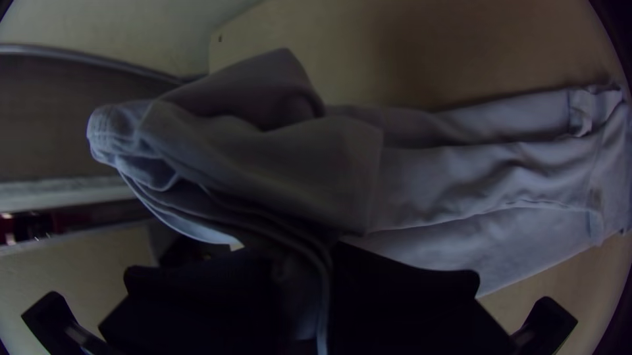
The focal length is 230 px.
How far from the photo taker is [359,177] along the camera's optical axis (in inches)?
3.56

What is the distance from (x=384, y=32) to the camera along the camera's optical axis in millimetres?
191

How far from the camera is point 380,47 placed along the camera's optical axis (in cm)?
19.4

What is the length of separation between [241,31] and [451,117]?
0.293 m

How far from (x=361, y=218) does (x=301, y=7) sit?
0.889 feet

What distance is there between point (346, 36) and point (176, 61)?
32.7 centimetres

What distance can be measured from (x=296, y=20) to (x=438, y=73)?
0.177 metres

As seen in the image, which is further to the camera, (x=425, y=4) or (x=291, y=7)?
(x=291, y=7)

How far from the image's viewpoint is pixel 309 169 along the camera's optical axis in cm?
8.6

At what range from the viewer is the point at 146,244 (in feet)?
2.224

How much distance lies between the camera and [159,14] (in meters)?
0.216

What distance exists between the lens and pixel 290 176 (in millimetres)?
85

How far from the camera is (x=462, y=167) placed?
0.130 meters

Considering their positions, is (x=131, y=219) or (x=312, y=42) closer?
(x=312, y=42)

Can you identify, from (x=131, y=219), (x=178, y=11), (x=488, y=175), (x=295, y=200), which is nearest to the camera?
(x=295, y=200)

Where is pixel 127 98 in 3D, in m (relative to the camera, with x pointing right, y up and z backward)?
(-0.344, 0.161, -0.329)

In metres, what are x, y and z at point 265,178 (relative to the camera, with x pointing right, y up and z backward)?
(-0.013, 0.001, -0.082)

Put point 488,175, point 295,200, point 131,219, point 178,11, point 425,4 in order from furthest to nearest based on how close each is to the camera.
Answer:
point 131,219 > point 178,11 > point 425,4 > point 488,175 > point 295,200

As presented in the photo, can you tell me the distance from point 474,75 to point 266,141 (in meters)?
0.213

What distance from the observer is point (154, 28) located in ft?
0.784

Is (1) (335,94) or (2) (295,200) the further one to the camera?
(1) (335,94)

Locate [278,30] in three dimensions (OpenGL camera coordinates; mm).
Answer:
(-30, 191, -243)

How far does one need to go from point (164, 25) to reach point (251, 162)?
1.127 ft
